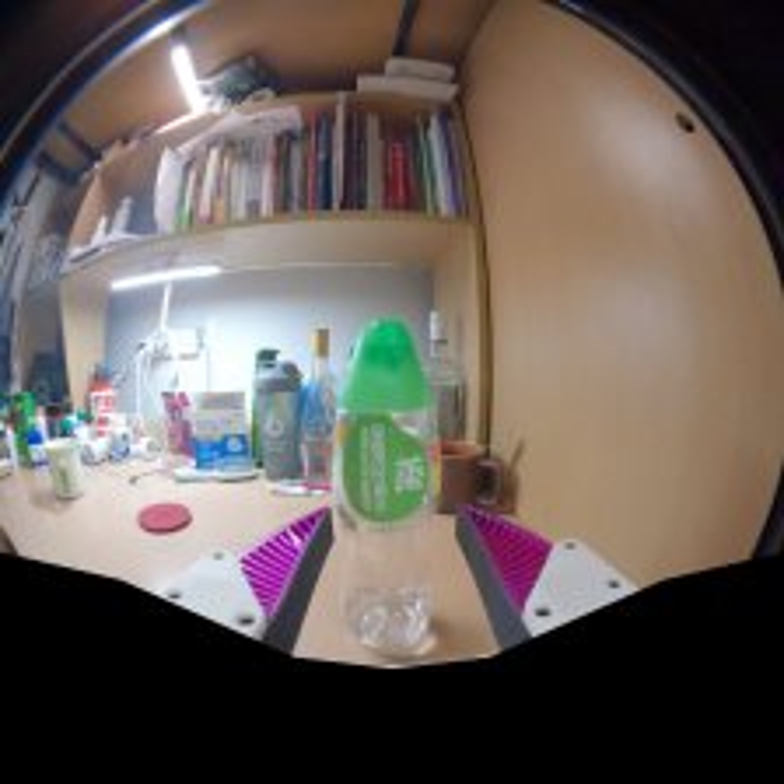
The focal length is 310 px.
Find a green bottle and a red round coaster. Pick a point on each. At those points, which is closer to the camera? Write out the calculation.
Green bottle: at (386, 460), depth ~ 14.5 cm
Red round coaster: at (159, 516), depth ~ 30.4 cm
Depths: 14.5 < 30.4
Answer: green bottle
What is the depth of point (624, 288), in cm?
20.1
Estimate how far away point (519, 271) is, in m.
0.38
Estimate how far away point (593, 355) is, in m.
0.26
